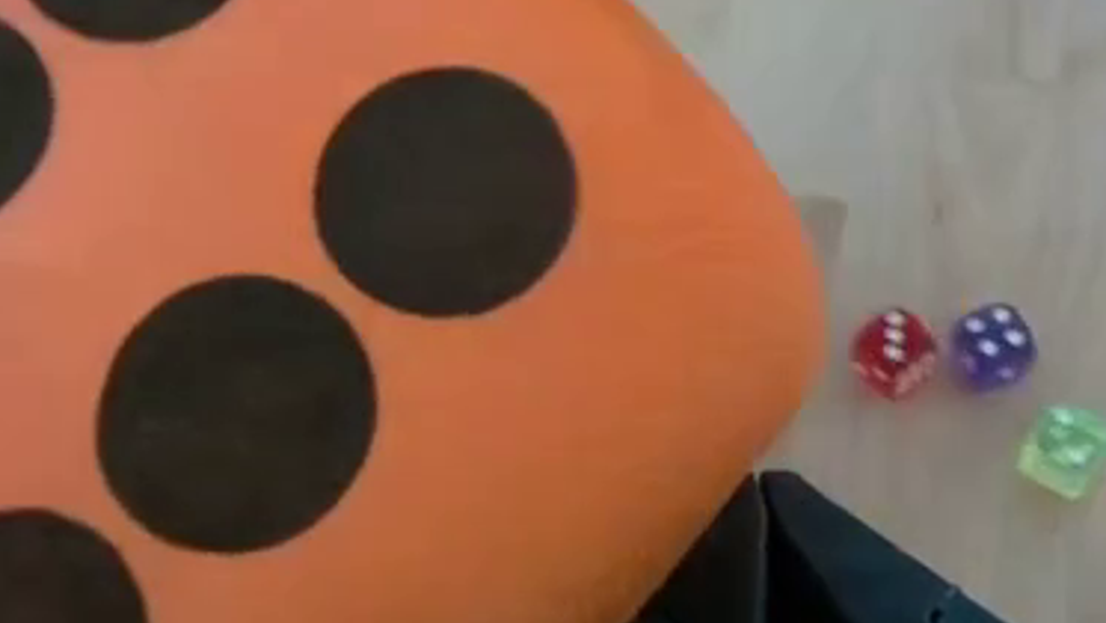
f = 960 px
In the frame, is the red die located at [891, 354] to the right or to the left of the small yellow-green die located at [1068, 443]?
left
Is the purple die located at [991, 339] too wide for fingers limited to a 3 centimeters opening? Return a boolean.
False
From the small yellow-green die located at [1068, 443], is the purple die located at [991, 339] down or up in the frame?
up
